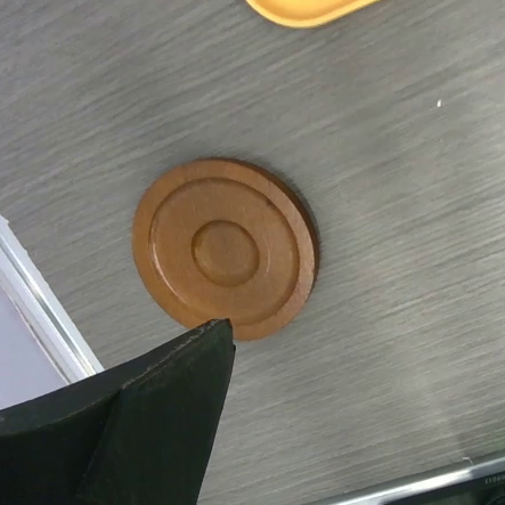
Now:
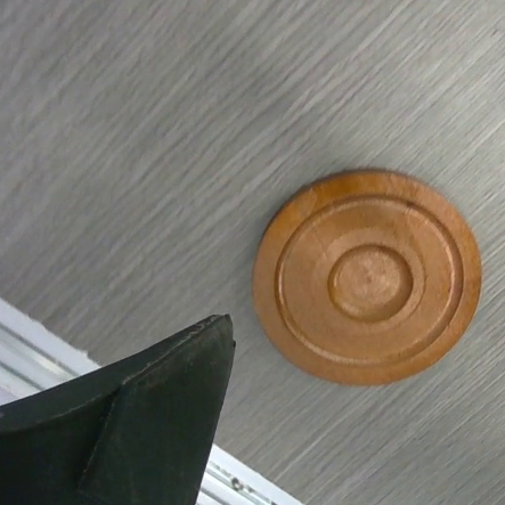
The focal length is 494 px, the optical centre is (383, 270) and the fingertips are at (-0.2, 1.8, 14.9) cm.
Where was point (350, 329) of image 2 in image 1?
[200, 283]
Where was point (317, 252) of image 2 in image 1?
[190, 212]
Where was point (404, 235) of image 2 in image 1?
[259, 225]
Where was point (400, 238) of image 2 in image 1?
[256, 227]
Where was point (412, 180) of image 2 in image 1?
[280, 186]
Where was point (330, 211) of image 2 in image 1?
[207, 184]
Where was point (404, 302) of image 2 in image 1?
[247, 279]
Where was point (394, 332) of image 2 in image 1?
[234, 300]
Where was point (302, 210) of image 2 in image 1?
[186, 175]
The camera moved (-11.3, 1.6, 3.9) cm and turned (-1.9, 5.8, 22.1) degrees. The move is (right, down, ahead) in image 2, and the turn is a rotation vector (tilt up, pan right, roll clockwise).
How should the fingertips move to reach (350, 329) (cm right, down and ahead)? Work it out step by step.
Same point in image 1: (200, 283)
Lens distortion: small
Corrected for the turn = (200, 283) rotated by (1.9, -5.8, -22.1) degrees = (159, 348)
Shift in x = 159 − 350 = -191 px
Pixels from centre = 159 − 383 = -224 px
Depth = (focal length × move right − pixels from centre × move ahead) / shift = (494 × (-11.3) − (-224) × 3.9) / (-191) = (-5582.2 − (-873.6)) / (-191) = -4708.6 / (-191) = 24.7 cm
Right of the camera = (x − centre x) × depth / focal length = (350 − 383) × 24.7 / 494 = -1.7 cm
Down from the camera = (y − centre y) × depth / focal length = (329 − 270) × 24.7 / 494 = 2.9 cm
Offset = (right, down, depth) − fingertips = (-1.7, 2.9, 24.7) − (-0.2, 1.8, 14.9) = (-1.5, 1.1, 9.8) cm
If I closed now, would that point be between the fingertips? no
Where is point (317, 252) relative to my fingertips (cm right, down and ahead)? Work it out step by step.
Same point in image 1: (190, 212)
Lens distortion: small
Corrected for the turn = (190, 212) rotated by (1.9, -5.8, -22.1) degrees = (119, 283)
Shift in x = 119 − 317 = -198 px
Pixels from centre = 119 − 383 = -264 px
Depth = (focal length × move right − pixels from centre × move ahead) / shift = (494 × (-11.3) − (-264) × 3.9) / (-198) = (-5582.2 − (-1029.6)) / (-198) = -4552.6 / (-198) = 23.0 cm
Right of the camera = (x − centre x) × depth / focal length = (317 − 383) × 23.0 / 494 = -3.1 cm
Down from the camera = (y − centre y) × depth / focal length = (252 − 270) × 23.0 / 494 = -0.8 cm
Offset = (right, down, depth) − fingertips = (-3.1, -0.8, 23.0) − (-0.2, 1.8, 14.9) = (-2.9, -2.6, 8.1) cm
If I closed now, would that point be between the fingertips? no
